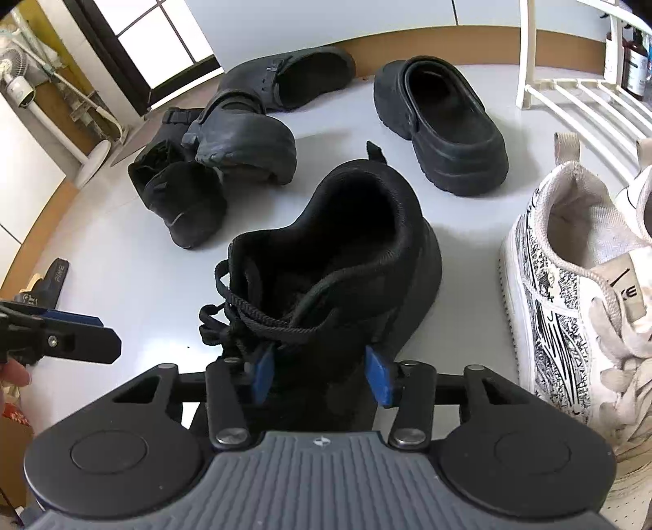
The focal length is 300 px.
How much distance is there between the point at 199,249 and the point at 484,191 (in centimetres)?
34.6

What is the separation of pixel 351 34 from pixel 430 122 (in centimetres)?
33.5

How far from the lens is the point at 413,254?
0.15 m

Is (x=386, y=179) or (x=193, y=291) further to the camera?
(x=193, y=291)

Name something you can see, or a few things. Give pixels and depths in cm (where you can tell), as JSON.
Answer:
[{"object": "patterned white sneakers", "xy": [571, 294], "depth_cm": 11.6}, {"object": "black lace-up shoe", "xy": [338, 261]}, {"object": "black clog", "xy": [440, 126], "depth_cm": 27.4}]

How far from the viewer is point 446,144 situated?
0.831 ft

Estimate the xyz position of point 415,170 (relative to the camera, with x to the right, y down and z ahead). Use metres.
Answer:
(0.108, -0.123, 0.324)

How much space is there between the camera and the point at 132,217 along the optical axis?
1.702 ft

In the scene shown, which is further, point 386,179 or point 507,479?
point 386,179

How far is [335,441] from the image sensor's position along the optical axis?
0.06 meters

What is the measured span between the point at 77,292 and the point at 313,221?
1.845ft

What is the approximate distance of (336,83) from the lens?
0.50 m

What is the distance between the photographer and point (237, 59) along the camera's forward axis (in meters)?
0.49

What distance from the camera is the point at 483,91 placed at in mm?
381

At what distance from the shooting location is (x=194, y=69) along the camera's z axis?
0.91 metres

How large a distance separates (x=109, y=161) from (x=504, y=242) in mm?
1281

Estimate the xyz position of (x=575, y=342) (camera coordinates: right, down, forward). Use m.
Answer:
(0.133, 0.034, 0.115)

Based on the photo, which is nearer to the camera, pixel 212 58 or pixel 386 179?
pixel 386 179
